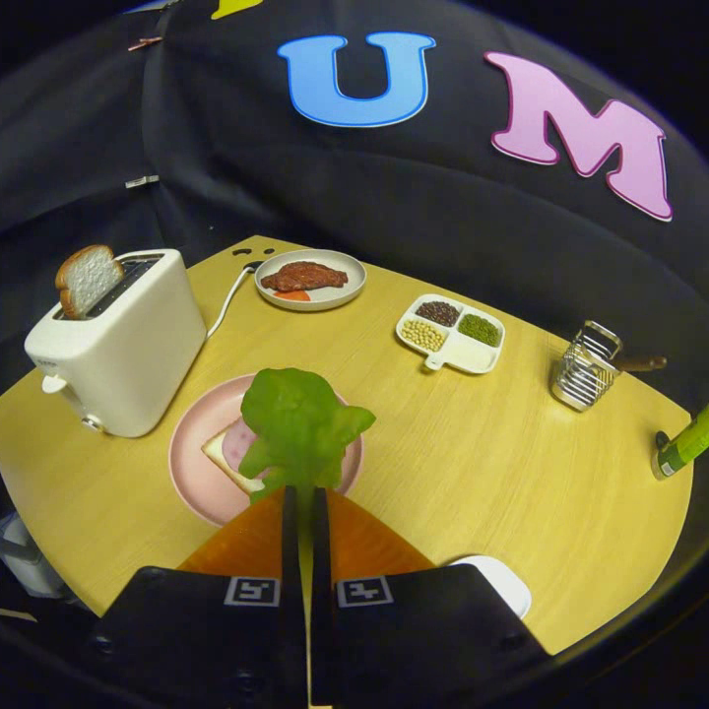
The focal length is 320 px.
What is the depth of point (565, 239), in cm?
37.1
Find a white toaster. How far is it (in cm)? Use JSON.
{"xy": [119, 360], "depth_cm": 28.3}
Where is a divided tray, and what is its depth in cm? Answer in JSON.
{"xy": [474, 356], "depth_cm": 41.3}
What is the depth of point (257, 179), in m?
0.67
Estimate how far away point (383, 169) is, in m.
0.49
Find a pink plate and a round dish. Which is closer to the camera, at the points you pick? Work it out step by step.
Pink plate: at (192, 474), depth: about 29.7 cm
Round dish: at (350, 291), depth: about 50.9 cm
Compare the depths: 29.7 < 50.9
Closer: pink plate
